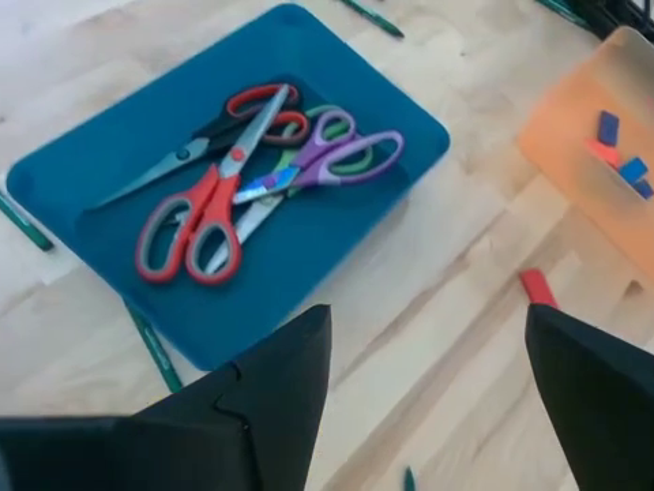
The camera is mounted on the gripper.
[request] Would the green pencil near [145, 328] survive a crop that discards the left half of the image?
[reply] no
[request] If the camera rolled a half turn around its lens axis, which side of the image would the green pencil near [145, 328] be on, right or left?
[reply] right
